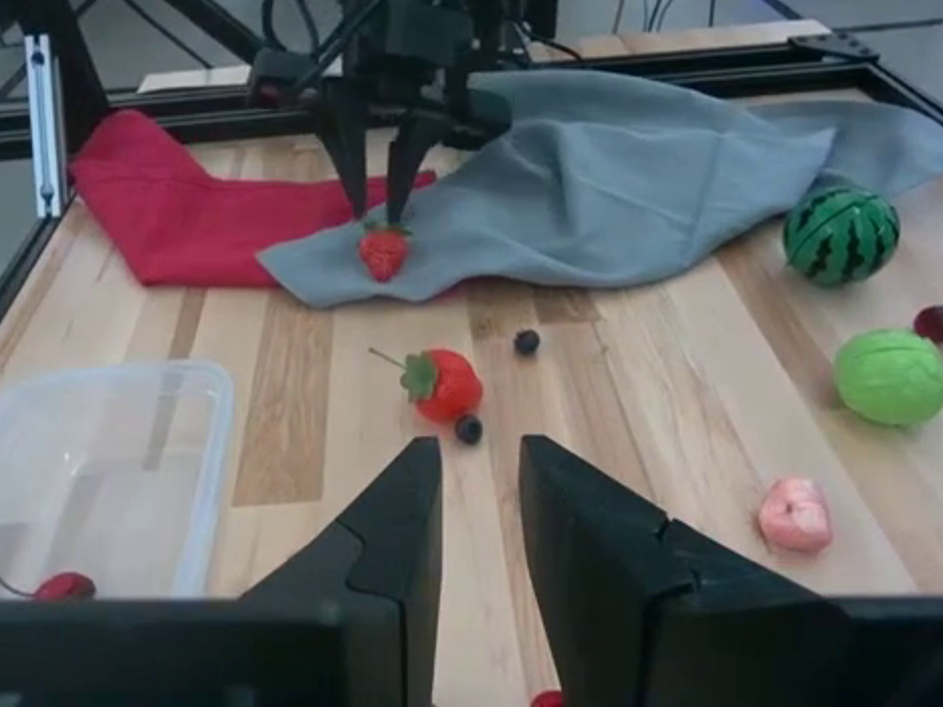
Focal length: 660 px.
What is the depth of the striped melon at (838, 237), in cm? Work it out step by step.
Physical size ~ 6.1 cm
Opposite edges: (815, 284), (863, 188)
Size in the image = sqrt((863 - 815)**2 + (284 - 188)**2) = 107 px
Distance from the camera = focal length * physical size / size in the image = 660 * 6.1 / 107 = 37.6 cm
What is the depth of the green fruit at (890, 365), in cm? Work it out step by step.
Physical size ~ 5.0 cm
Opposite edges: (888, 329), (896, 427)
Size in the image = sqrt((896 - 888)**2 + (427 - 329)**2) = 98 px
Distance from the camera = focal length * physical size / size in the image = 660 * 5.0 / 98 = 33.7 cm
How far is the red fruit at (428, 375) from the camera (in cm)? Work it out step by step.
Physical size ~ 3.2 cm
Opposite edges: (408, 391), (456, 354)
Size in the image = sqrt((456 - 408)**2 + (391 - 354)**2) = 61 px
Distance from the camera = focal length * physical size / size in the image = 660 * 3.2 / 61 = 34.6 cm
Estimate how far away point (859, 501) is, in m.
0.312
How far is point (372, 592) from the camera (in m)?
0.060
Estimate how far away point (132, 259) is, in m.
0.473
